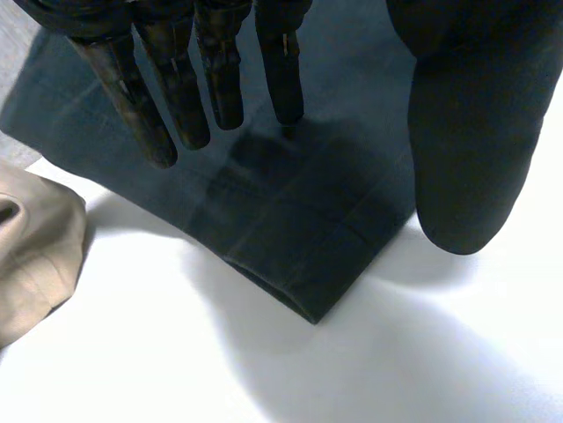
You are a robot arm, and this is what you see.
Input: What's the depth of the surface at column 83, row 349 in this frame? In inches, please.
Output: 6.4 inches.
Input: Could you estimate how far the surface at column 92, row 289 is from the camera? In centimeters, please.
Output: That's 19.3 centimeters.
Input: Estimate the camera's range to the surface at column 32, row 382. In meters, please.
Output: Its depth is about 0.161 meters.
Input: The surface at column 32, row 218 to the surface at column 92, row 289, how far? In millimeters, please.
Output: ~51 millimeters
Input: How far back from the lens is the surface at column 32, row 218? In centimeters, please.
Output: I'd say 19.1 centimeters.
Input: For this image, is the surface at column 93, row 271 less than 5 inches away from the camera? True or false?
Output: False
